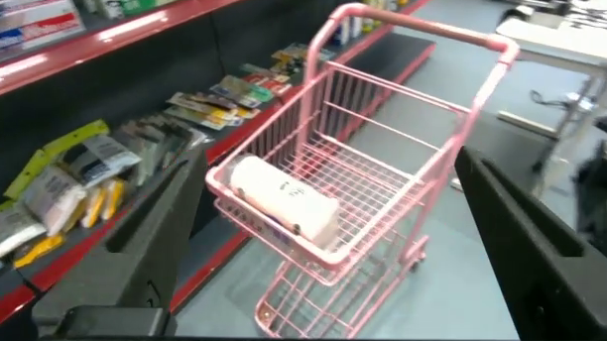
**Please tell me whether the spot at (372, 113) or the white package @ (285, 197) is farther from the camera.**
the spot at (372, 113)

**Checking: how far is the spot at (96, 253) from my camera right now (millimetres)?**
77 millimetres

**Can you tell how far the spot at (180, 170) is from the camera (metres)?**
0.112 metres

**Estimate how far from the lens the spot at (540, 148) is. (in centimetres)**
163.7 centimetres

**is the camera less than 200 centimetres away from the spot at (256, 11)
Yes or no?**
yes

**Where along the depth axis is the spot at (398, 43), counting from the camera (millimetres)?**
2135 millimetres

